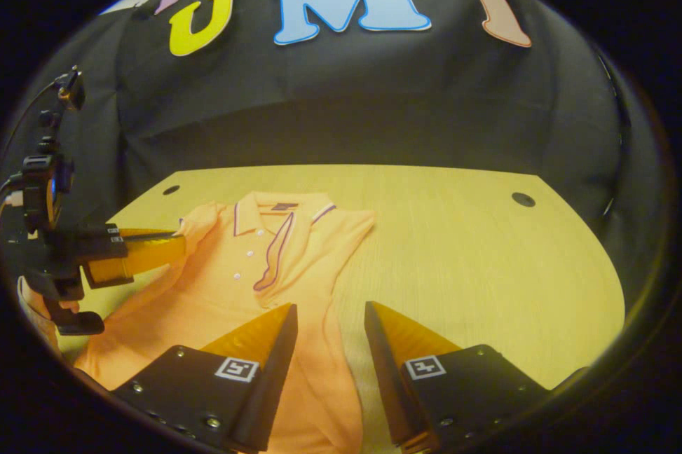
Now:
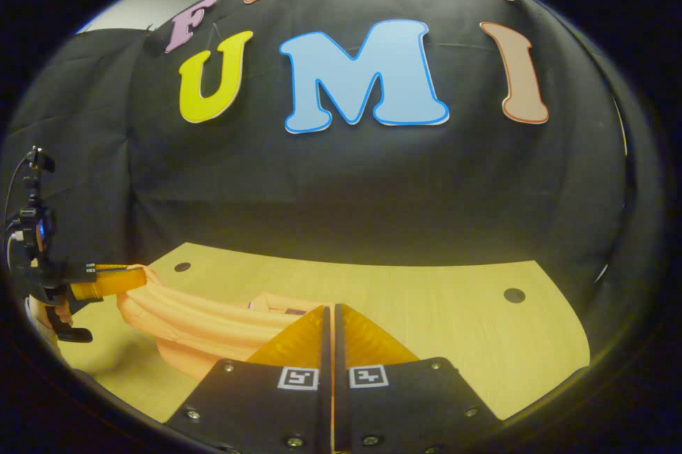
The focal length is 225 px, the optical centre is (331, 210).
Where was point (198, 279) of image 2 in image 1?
[186, 196]
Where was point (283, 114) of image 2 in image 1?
[272, 32]
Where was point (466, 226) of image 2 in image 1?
[460, 126]
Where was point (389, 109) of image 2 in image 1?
[373, 19]
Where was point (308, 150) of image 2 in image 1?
[297, 56]
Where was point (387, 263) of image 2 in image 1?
[382, 164]
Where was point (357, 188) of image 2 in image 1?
[347, 86]
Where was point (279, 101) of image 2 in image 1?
[267, 25]
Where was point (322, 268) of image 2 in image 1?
[315, 171]
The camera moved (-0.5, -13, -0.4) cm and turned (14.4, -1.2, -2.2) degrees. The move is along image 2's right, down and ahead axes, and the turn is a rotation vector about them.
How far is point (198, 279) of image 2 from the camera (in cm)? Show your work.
Same point in image 1: (186, 196)
Lens distortion: too large to triangulate
Depth by eye ≈ 47.2 cm
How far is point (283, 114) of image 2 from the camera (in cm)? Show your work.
Same point in image 1: (272, 32)
Lens distortion: too large to triangulate
Depth by eye ≈ 46.7 cm
